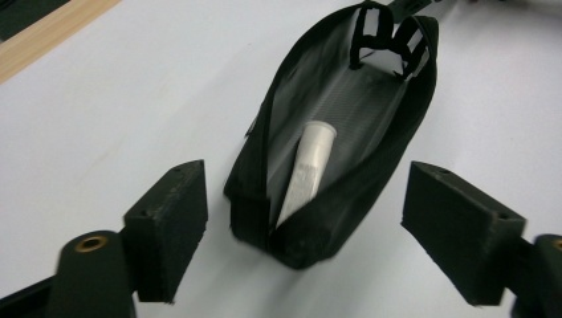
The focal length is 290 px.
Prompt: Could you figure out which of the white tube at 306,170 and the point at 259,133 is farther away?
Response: white tube at 306,170

